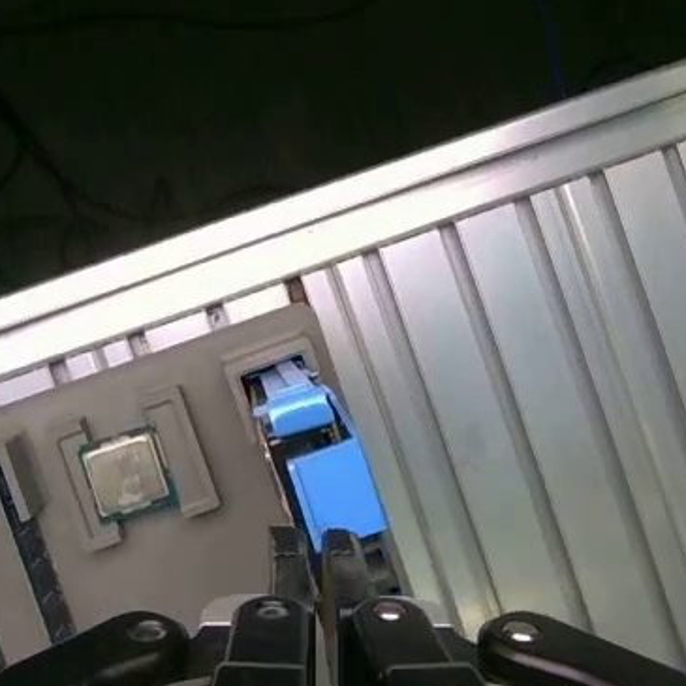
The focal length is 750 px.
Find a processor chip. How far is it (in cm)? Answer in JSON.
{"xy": [126, 470], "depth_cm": 33.6}
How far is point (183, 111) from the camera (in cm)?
119.3
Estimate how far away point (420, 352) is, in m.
0.362
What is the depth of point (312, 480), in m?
0.200
